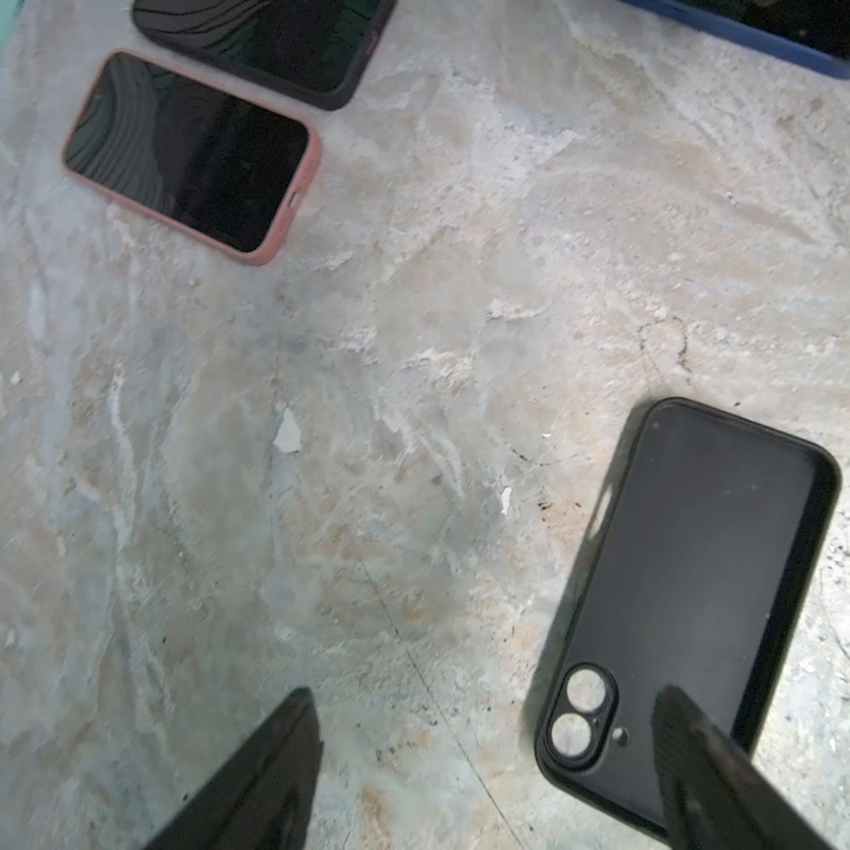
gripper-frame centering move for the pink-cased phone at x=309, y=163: Left: 8.4 centimetres; up: 9.5 centimetres
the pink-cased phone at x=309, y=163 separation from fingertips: 24.9 centimetres
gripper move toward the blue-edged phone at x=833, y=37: Right: 14.7 centimetres; up: 13.7 centimetres; forward: 17.9 centimetres
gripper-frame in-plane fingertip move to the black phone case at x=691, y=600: Right: 8.5 centimetres; down: 5.1 centimetres
